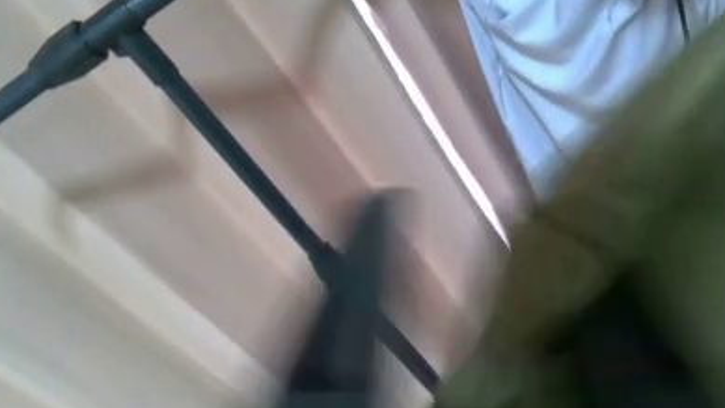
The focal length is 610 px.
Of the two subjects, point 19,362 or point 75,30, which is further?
point 19,362

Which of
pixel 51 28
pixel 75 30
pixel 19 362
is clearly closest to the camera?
pixel 75 30

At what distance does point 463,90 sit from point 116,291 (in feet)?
1.759

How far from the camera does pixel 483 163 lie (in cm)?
77.9

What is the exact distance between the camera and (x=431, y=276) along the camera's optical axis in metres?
0.957

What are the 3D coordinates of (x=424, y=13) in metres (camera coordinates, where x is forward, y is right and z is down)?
(0.669, 0.067, -0.207)

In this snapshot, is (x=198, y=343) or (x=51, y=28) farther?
(x=198, y=343)

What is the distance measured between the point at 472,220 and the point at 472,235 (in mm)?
32

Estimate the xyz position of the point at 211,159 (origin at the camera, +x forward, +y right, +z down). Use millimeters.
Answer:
(796, -191, -56)

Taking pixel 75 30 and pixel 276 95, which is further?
pixel 276 95

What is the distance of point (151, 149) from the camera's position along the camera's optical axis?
2.472ft

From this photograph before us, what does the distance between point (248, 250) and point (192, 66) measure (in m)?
0.274

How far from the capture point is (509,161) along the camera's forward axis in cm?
78.8

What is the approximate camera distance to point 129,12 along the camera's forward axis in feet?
1.553

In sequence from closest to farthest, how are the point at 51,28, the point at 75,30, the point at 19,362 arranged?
the point at 75,30
the point at 51,28
the point at 19,362

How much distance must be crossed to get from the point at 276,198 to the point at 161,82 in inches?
5.52

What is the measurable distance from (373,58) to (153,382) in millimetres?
608

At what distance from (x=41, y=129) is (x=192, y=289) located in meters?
0.266

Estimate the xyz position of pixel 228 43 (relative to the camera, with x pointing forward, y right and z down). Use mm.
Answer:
(708, -150, -179)

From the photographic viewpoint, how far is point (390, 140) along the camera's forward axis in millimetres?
779

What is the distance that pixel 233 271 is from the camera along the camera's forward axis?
0.853 meters

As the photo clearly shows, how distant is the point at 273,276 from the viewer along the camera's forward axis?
0.889 m

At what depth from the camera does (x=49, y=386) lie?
2.956 feet
